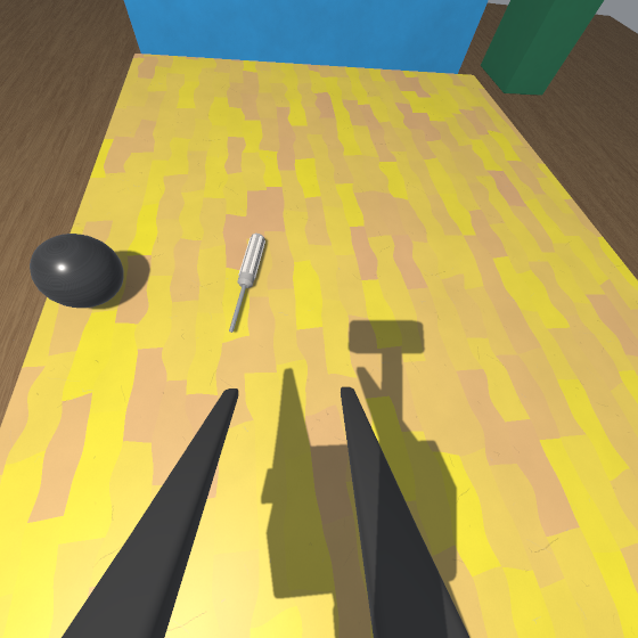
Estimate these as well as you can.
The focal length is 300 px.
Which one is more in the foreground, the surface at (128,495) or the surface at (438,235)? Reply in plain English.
The surface at (128,495) is nearer the lens.
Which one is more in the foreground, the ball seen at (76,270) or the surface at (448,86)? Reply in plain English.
The ball seen at (76,270) is nearer the lens.
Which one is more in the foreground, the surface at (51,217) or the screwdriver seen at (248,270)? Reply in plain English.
The screwdriver seen at (248,270) is nearer the lens.
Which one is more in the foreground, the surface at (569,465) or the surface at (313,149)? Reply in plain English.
The surface at (569,465) is nearer the lens.
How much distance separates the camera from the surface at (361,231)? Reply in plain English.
Somewhere near 12.3 in.
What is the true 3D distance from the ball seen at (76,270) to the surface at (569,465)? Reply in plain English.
The distance is about 14.6 in.
